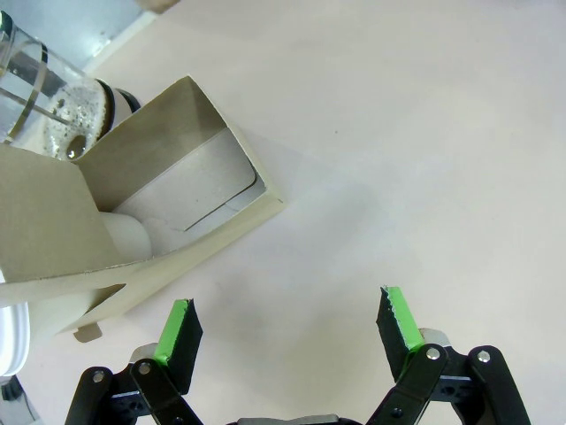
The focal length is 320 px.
[request] From where this photo was taken, how far away is the spot at x=258, y=79?
[reply] 0.255 meters
[request] The spot at x=132, y=231 is less than 0.1 meters from camera, true? Yes or no?
[reply] no
[request] Report the depth value at the spot at x=363, y=48.
[reply] 0.244 meters
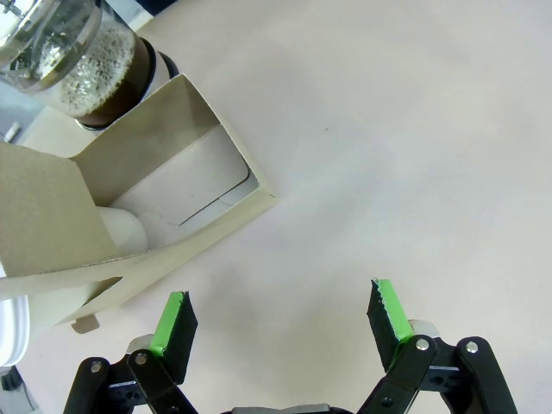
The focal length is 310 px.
[request] From where this photo was taken, how far away is the spot at x=82, y=378?
[reply] 0.075 meters
[request] The spot at x=198, y=122 is less than 0.43 meters from camera, true? Yes or no?
[reply] yes
[request] Report the depth value at the spot at x=4, y=196.
[reply] 0.094 meters
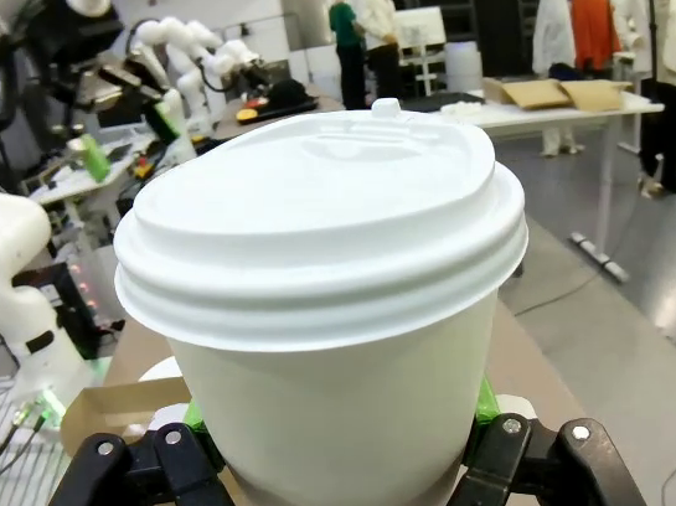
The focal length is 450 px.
[request] From where this photo was taken, how far away is the spot at x=479, y=39?
[reply] 6.055 meters
[request] The spot at x=209, y=114 is less than 6 meters from camera, true? Yes or no?
[reply] yes
[request] Report the depth value at the spot at x=320, y=79.
[reply] 6.098 meters
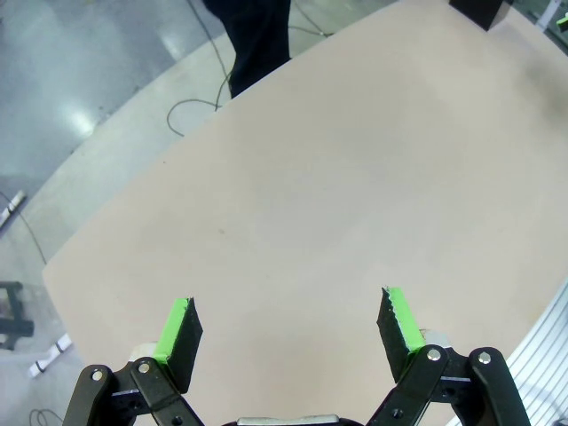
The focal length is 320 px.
[request] From where this photo was taken, how far away is the spot at x=192, y=394?
[reply] 0.396 meters
[request] The spot at x=453, y=74 is less than 0.2 meters from camera, true? Yes or no?
[reply] no
[request] Report the depth value at the spot at x=100, y=133.
[reply] 1.653 meters
